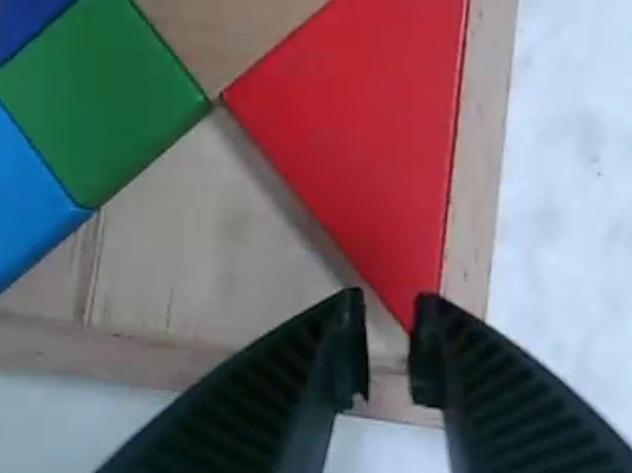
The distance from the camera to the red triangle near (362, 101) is 6 inches.
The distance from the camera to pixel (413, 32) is 6 inches.
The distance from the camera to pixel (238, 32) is 6 inches.
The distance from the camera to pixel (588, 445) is 4 inches.
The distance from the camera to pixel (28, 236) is 7 inches.
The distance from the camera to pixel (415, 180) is 6 inches.
